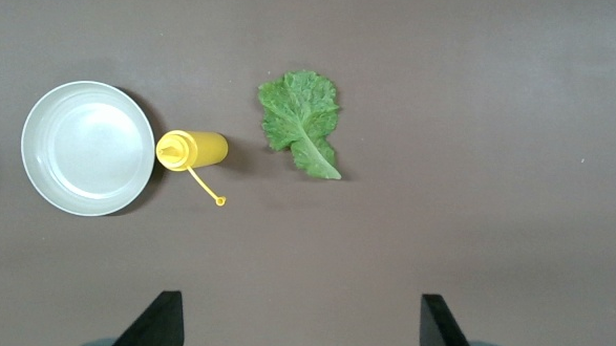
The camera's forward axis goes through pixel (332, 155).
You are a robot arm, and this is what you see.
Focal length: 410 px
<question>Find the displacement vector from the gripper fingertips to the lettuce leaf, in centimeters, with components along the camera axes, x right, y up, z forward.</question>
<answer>(-3.7, 13.6, 41.9)</answer>
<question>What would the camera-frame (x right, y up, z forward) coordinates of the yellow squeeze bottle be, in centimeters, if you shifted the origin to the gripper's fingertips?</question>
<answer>(-14.1, 6.6, 25.2)</answer>
